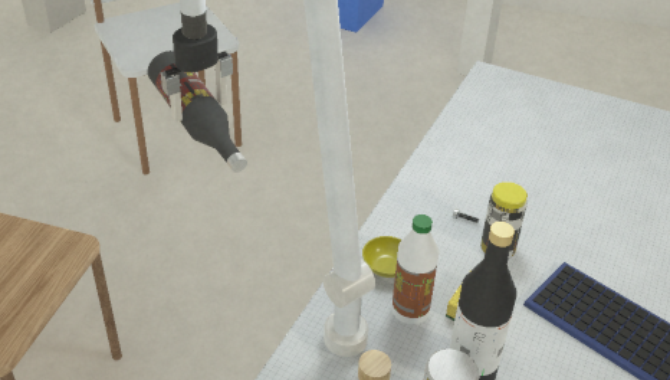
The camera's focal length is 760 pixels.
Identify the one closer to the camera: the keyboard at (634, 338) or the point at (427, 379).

the point at (427, 379)

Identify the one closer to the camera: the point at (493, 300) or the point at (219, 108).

the point at (493, 300)

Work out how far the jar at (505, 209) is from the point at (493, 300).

around 0.29 metres

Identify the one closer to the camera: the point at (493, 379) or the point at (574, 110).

the point at (493, 379)

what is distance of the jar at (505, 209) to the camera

around 1.32 metres

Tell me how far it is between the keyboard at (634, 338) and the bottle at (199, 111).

around 0.81 metres

